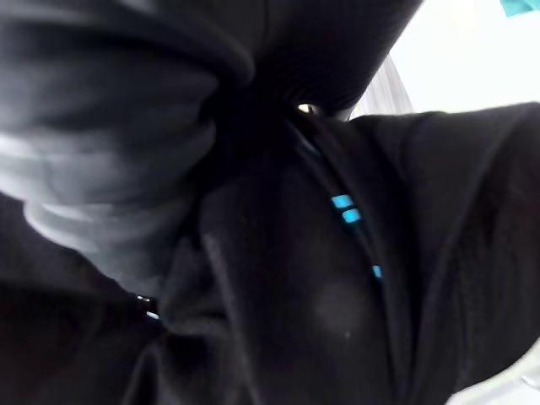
Can you measure the spot at column 390, row 40 to the spot at column 133, row 133? Report lengths in cm. Number only.
=> 9.6
Less than 4.8 cm from the camera: is that where the spot at column 486, row 234 is? (yes/no)
=> no
which is deeper the spot at column 390, row 40 or the spot at column 133, row 133
=> spot at column 390, row 40
The spot at column 289, row 92 and the spot at column 288, row 350: which of them is farther from the lens?
=> spot at column 289, row 92
